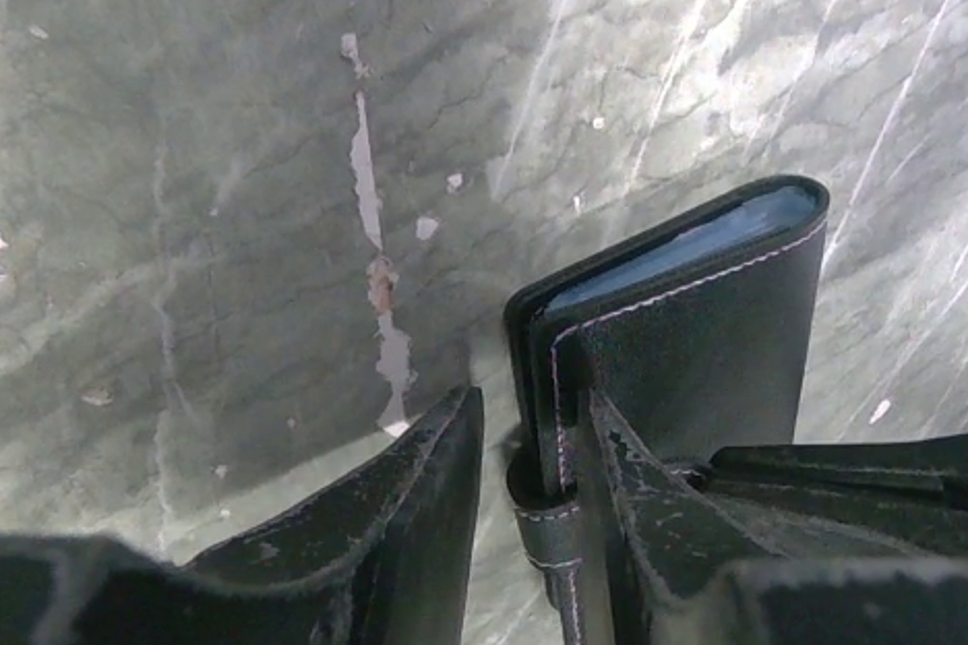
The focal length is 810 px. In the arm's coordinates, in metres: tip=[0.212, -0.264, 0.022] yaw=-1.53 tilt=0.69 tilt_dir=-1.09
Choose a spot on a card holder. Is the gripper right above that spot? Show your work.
Card holder: pixel (683, 319)
Where the gripper would land: (565, 409)
Offset right in the picture ≈ 0.025 m
Offset up in the picture ≈ 0.011 m
Picture right, in the arm's axes = (cos(yaw), sin(yaw)) = (cos(-1.53), sin(-1.53)) = (0.041, -0.999)
Picture up, in the arm's axes = (-sin(yaw), cos(yaw)) = (0.999, 0.041)
Move = offset right × picture right + offset up × picture up = 0.025 × (0.041, -0.999) + 0.011 × (0.999, 0.041) = (0.012, -0.025) m
Goal = tip + move = (0.212, -0.264) + (0.012, -0.025) = (0.224, -0.289) m
Distance to move = √(0.012² + (-0.025)²) = 0.028 m
Lined up (within 0.02 m)? 0.028 ≥ 0.02, so no
